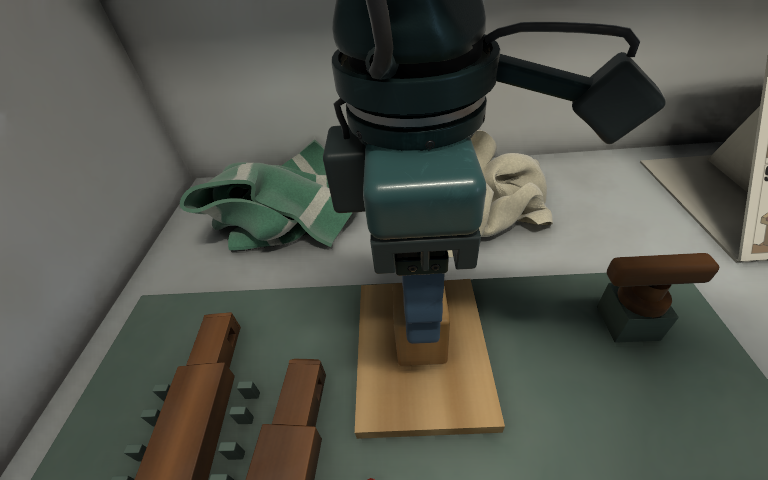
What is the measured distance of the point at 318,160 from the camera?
21.95 inches

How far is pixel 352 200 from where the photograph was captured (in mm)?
191

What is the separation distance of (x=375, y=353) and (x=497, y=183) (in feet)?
0.798

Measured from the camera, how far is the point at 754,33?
44.6 cm

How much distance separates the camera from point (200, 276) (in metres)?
0.427

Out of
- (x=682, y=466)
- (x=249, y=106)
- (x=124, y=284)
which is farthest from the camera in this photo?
(x=249, y=106)

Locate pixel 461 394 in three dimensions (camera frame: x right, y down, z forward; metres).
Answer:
(0.059, 0.117, 0.283)

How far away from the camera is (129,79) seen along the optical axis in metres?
0.468

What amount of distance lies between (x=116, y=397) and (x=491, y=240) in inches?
15.48

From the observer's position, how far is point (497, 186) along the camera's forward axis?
431mm

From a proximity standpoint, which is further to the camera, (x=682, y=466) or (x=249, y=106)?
(x=249, y=106)

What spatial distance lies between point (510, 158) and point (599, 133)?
300mm

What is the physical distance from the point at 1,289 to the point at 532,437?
17.17 inches

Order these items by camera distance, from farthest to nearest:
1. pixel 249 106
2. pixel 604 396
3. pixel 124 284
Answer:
1. pixel 249 106
2. pixel 124 284
3. pixel 604 396

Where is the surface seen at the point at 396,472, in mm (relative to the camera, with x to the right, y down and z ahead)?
(9, 163, 261)

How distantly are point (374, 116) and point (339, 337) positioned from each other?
9.53 inches

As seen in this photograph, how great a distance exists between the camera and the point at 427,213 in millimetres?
145

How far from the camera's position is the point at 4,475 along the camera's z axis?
28.9 cm

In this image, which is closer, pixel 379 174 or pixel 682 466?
pixel 379 174

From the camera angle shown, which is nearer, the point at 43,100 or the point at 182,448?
the point at 182,448

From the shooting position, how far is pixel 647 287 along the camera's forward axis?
286 mm

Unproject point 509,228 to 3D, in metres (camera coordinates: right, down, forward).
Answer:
(0.149, -0.014, 0.442)

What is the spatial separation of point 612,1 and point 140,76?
0.582m
